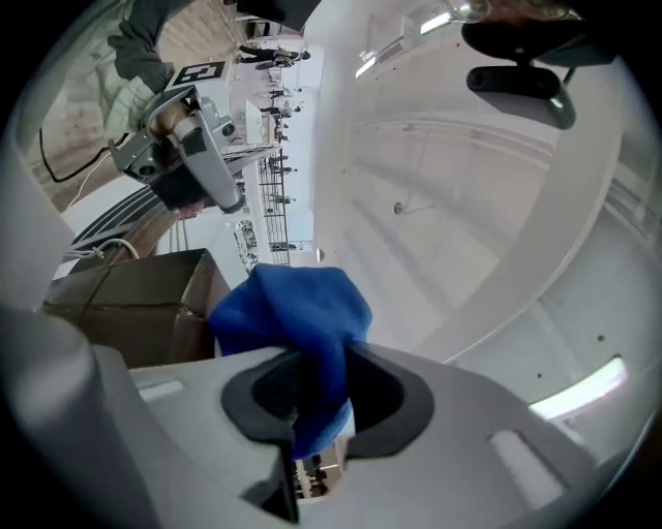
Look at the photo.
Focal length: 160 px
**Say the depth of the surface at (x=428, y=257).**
Around 2.434 m

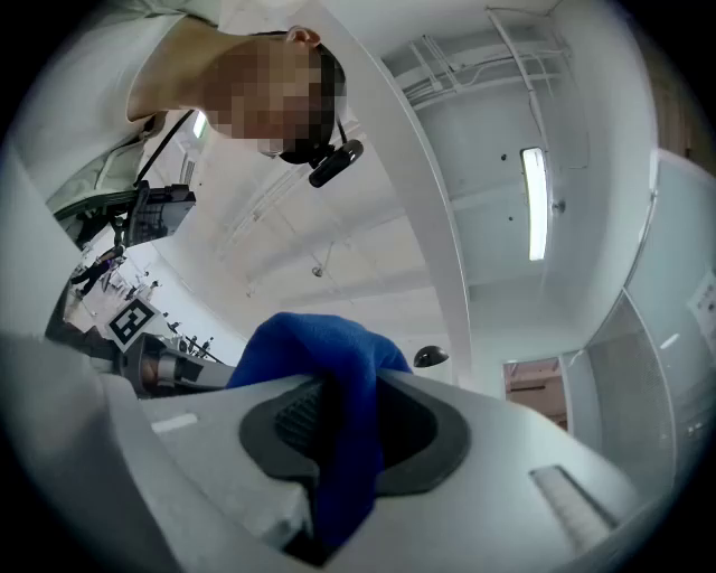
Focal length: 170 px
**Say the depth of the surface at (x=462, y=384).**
Around 2.218 m

